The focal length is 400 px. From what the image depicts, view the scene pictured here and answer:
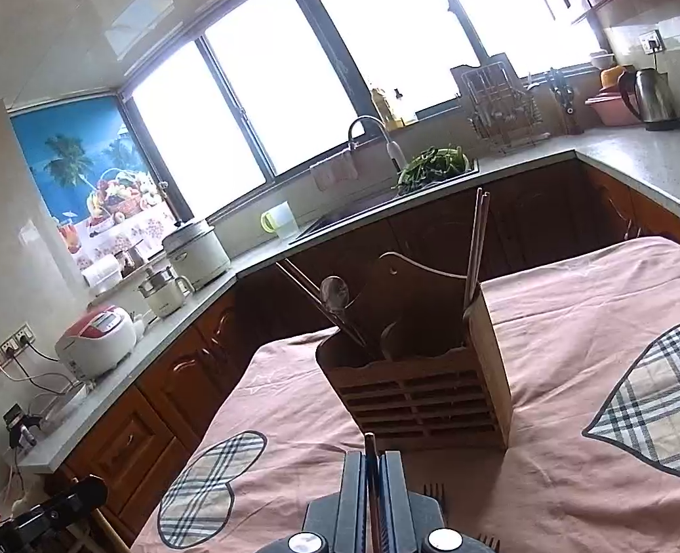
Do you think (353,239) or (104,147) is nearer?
(353,239)

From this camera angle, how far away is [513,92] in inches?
56.53

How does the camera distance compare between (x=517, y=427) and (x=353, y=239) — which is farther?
(x=353, y=239)

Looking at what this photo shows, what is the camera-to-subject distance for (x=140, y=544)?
1.291ft

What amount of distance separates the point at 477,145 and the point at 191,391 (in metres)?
1.53

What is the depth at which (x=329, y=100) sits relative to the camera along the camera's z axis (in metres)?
2.06

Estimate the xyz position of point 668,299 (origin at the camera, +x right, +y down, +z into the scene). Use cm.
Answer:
(38.9, 0.5, 36.6)

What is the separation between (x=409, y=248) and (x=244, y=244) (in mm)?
1182

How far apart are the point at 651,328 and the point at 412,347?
0.912ft

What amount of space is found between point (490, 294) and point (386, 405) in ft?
1.04

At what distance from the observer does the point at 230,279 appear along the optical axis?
5.497 feet

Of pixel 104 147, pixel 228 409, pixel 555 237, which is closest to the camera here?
pixel 228 409

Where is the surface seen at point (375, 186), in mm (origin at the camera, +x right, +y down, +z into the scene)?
(165, -439, 1925)

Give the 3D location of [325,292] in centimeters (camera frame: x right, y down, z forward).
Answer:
(-1.4, 1.5, 38.7)

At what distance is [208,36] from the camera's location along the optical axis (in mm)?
2062

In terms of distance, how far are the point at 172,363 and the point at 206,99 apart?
1.69 m

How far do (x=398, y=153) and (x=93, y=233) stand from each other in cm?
158.8

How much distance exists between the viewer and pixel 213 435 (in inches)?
22.83

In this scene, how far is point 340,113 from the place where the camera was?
2064mm

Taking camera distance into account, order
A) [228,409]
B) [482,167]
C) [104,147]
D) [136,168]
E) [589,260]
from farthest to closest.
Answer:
[136,168], [104,147], [482,167], [228,409], [589,260]

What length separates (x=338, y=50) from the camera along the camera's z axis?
6.267 feet

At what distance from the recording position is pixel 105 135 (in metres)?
2.10

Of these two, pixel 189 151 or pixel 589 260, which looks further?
pixel 189 151
